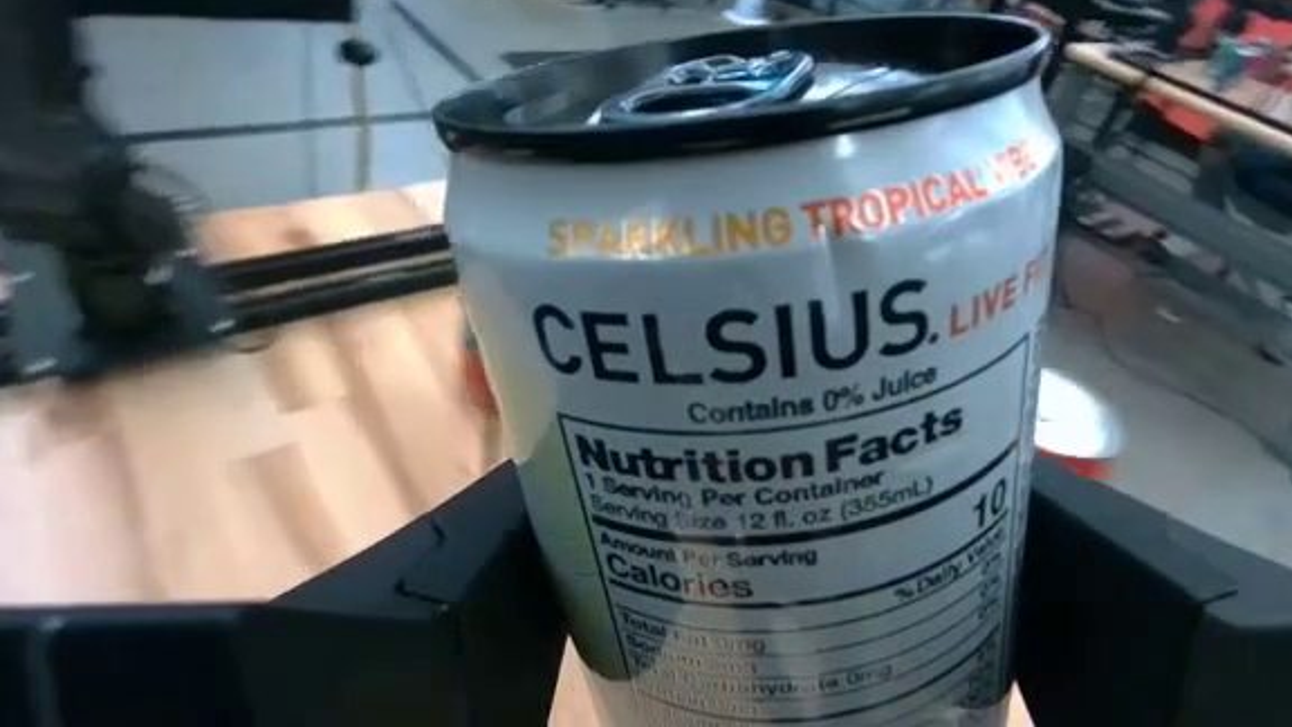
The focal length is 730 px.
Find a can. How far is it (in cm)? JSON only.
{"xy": [750, 214], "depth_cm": 5.0}
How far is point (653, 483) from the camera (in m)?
0.060
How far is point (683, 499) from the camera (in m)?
0.060
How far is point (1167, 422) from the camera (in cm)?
229.0
